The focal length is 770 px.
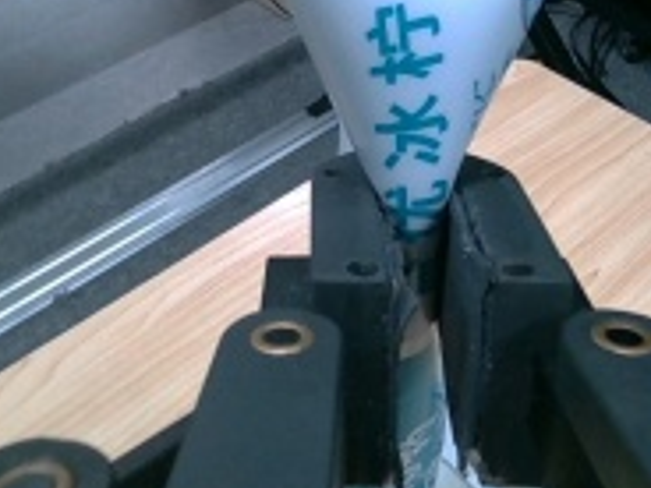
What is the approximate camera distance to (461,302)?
88 mm

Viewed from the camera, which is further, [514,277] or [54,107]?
[54,107]

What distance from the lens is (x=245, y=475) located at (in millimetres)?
57

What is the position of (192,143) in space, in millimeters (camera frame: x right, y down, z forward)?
(-255, -196, 1467)

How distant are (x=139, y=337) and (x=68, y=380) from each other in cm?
4.5

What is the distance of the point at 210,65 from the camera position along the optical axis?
63.57 inches

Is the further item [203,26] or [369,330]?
[203,26]

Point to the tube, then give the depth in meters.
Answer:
(429, 15), 0.078 meters

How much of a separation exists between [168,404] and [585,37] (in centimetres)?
147.9

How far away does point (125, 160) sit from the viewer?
144.4cm

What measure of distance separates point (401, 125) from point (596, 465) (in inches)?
1.61

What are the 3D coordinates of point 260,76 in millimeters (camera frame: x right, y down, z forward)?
(-137, -354, 1589)

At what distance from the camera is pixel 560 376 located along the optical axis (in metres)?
0.073

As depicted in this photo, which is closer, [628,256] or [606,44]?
[628,256]

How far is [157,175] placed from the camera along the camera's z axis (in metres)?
1.416

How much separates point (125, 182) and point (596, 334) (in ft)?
4.579

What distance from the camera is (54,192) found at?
1406mm

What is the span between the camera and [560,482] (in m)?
0.077
